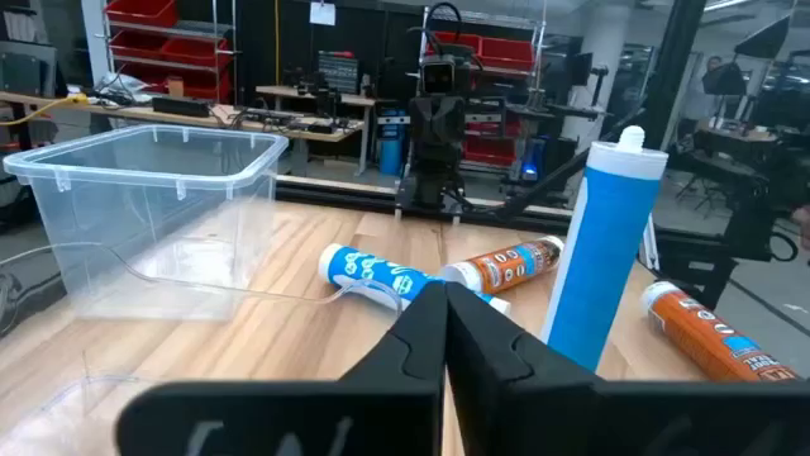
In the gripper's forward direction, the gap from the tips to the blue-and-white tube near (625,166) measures 16 cm.
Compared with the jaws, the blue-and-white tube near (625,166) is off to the right.
